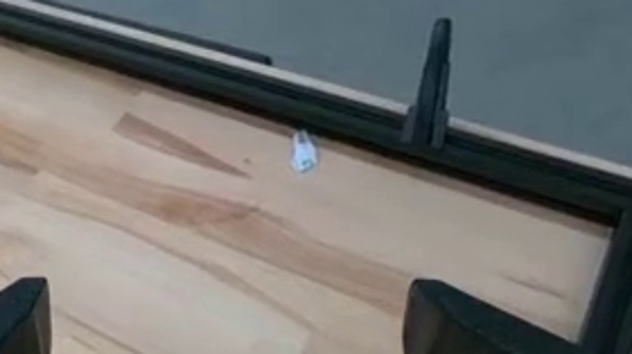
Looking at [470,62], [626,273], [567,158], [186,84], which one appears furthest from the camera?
[470,62]

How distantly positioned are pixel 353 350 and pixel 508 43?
5.208ft

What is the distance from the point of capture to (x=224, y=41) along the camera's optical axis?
1.914 m

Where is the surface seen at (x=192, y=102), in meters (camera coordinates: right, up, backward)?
(-0.087, 0.052, -0.512)

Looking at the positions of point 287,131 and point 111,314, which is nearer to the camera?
point 111,314

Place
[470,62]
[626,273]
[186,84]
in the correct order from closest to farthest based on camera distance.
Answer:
[626,273], [186,84], [470,62]

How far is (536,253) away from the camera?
1.399ft

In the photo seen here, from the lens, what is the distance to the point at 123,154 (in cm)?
48.3

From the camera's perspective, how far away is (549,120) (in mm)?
1702

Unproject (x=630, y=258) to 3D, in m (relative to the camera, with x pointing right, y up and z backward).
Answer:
(0.154, -0.041, -0.409)

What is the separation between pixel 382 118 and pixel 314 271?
0.117m

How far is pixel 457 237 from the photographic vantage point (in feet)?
1.425

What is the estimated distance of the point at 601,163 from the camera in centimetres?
45.4

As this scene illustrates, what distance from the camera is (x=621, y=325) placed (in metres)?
0.381

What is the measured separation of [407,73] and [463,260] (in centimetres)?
142.1

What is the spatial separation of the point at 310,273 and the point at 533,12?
166.4 cm

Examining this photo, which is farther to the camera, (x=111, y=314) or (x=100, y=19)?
(x=100, y=19)

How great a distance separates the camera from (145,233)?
44.1 centimetres

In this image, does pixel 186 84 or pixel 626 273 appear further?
pixel 186 84

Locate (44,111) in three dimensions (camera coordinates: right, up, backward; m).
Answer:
(-0.197, 0.048, -0.512)

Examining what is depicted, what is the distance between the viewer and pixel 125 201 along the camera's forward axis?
0.457 meters

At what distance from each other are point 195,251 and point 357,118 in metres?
0.137

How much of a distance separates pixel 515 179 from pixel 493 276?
0.204 feet
